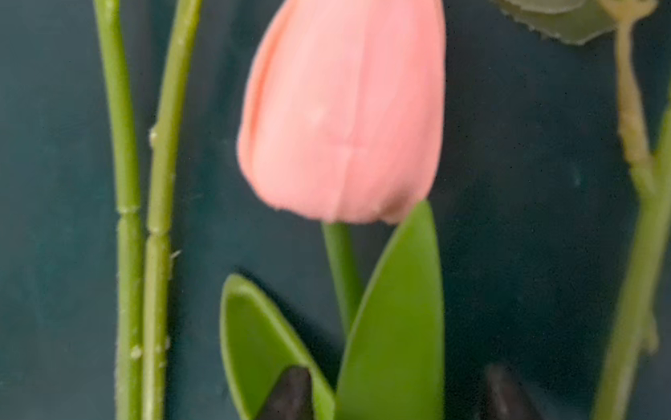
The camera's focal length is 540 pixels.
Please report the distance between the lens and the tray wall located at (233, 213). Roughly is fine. I can't tell, because I don't see any tray wall.
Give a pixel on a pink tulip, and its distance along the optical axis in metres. (344, 90), 0.08 m
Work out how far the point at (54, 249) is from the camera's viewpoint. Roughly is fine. 0.15 m.
